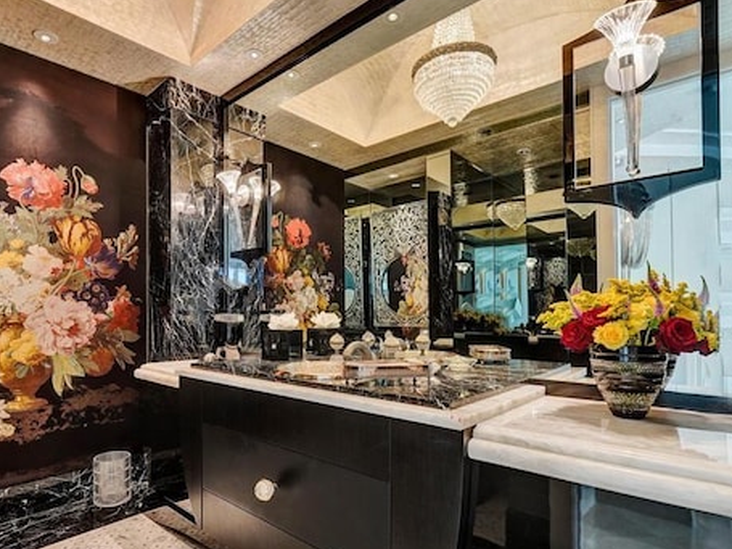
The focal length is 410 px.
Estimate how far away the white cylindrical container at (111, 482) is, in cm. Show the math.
Opposite edges: (111, 450), (111, 507)
Physical size ≈ 36.1 cm
Size in pixels = 507 − 450 = 57 px
Depth = focal length × physical size / size in pixels = 410 × 36.1 / 57 = 259.7 cm
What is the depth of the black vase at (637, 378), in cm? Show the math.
Opposite edges: (589, 364), (675, 364)
Physical size ≈ 23.8 cm
Size in pixels = 675 − 589 = 86 px
Depth = focal length × physical size / size in pixels = 410 × 23.8 / 86 = 113.5 cm
